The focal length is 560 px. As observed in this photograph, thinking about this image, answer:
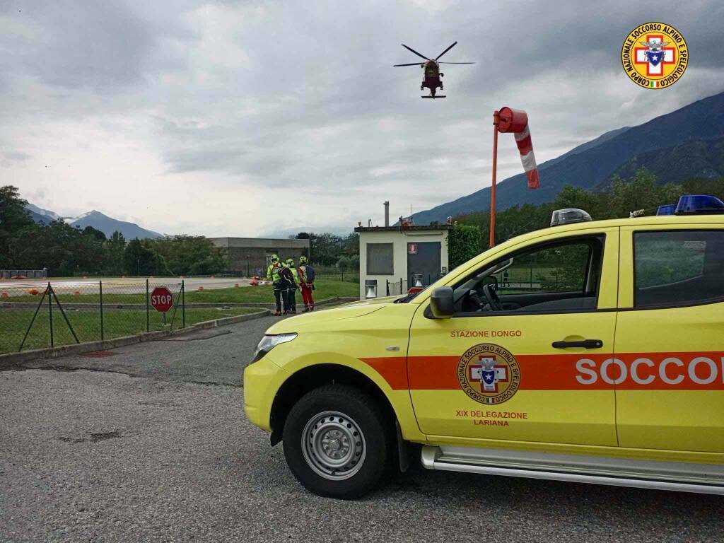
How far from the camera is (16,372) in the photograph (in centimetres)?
854

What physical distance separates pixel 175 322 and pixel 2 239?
62.6m

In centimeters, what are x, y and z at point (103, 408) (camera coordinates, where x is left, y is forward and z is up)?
(298, 641, -158)

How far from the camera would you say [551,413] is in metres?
3.39

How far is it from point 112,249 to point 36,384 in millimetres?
69769

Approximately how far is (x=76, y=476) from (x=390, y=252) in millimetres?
15299

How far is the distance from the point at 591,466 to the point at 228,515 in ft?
7.58

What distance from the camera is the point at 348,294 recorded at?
2772 cm

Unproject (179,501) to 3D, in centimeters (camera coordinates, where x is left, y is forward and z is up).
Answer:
(126, 383, -158)

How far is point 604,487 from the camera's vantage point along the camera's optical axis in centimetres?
404

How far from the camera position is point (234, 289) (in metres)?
28.0

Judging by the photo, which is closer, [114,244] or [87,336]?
[87,336]

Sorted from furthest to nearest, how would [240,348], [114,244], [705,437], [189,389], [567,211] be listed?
[114,244] > [240,348] > [189,389] > [567,211] > [705,437]

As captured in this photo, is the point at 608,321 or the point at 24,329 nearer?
the point at 608,321

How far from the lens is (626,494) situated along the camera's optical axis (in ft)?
12.8

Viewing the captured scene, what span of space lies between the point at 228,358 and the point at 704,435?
7.81 m

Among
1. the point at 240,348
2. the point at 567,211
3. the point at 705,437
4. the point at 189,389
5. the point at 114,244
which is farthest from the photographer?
the point at 114,244

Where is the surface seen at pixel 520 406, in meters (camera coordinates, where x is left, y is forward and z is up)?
(-0.98, 3.45, -0.84)

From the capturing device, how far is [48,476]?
4.30 meters

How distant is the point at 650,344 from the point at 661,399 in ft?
1.05

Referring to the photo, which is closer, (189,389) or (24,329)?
(189,389)

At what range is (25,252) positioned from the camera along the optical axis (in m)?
61.8

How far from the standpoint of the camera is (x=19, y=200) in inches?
2931
